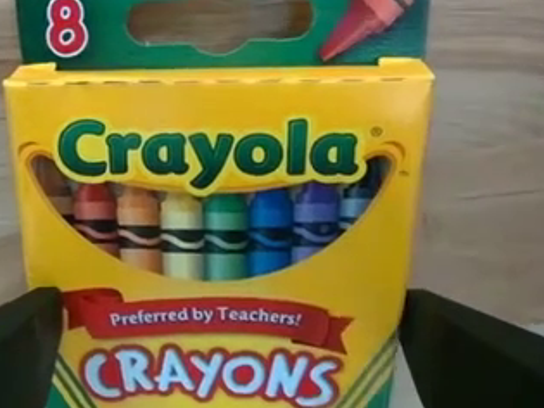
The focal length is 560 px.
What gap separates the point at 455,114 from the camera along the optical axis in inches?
4.73

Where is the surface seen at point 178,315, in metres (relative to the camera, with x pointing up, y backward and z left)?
(-0.021, -0.104, 0.018)

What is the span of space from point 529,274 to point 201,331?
7.7 centimetres

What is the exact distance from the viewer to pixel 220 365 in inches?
4.27

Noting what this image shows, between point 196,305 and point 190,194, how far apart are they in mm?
22

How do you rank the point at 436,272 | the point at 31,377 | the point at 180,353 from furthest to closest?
1. the point at 436,272
2. the point at 180,353
3. the point at 31,377

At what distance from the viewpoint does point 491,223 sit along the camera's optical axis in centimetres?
13.0

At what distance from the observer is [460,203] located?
127 mm

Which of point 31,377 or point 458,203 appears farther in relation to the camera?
point 458,203

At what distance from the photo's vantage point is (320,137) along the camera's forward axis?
3.76 inches

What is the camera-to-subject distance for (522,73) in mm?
120

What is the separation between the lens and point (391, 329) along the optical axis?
109 millimetres

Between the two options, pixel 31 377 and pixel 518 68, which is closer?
pixel 31 377

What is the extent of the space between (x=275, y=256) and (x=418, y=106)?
0.04 meters

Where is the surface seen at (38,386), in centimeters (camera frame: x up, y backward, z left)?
(-3.1, -8.9, 4.0)

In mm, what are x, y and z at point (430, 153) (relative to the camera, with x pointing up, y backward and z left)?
(10, -122, -32)

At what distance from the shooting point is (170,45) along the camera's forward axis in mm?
98

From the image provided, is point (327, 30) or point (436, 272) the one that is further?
point (436, 272)

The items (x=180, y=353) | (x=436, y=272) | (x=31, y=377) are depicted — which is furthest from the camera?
(x=436, y=272)

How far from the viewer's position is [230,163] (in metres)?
0.10

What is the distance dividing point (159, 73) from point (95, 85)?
11mm

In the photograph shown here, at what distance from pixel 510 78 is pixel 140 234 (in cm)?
7.9

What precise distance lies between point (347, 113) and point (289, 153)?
0.01 metres
